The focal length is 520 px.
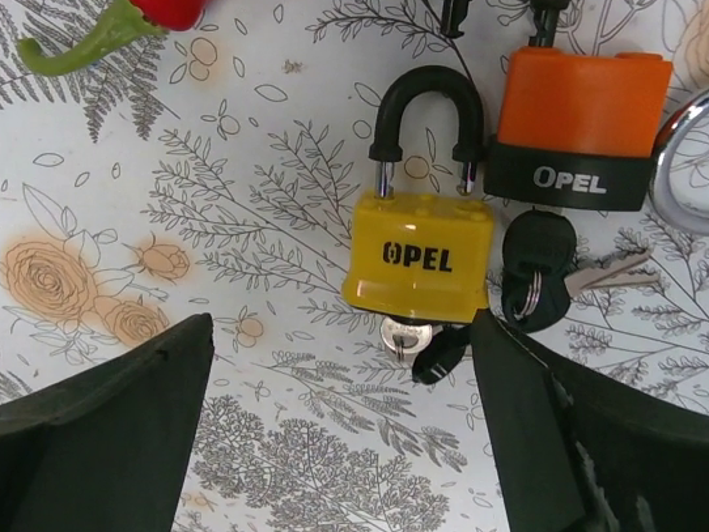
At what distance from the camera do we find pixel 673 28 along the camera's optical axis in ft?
0.474

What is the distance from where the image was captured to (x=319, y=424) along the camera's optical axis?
0.242 m

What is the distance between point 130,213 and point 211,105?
0.056 metres

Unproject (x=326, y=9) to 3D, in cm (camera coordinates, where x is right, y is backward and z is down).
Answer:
(-0.8, -15.1, -7.7)

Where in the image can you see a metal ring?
(700, 161)

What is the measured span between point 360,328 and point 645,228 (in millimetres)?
110

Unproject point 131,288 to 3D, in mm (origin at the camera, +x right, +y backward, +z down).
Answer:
(-93, -213, 9)

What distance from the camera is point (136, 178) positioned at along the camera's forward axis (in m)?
0.187

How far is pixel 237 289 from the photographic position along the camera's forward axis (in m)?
0.207

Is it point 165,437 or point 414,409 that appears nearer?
point 165,437

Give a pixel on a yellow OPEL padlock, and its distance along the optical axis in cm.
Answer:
(421, 256), 16.0 cm

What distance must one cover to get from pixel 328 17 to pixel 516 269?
0.325 feet

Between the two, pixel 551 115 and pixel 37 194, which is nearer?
pixel 551 115

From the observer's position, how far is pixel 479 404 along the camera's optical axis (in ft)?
0.737

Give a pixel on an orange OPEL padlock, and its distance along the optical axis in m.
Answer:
(582,122), 0.140 m

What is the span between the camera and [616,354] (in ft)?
0.668

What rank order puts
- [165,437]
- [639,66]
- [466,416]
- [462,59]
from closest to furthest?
[165,437]
[639,66]
[462,59]
[466,416]

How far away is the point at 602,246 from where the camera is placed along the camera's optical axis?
18.1cm

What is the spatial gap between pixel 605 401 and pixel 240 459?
0.216 m

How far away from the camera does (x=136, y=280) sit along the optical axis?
21.0 centimetres
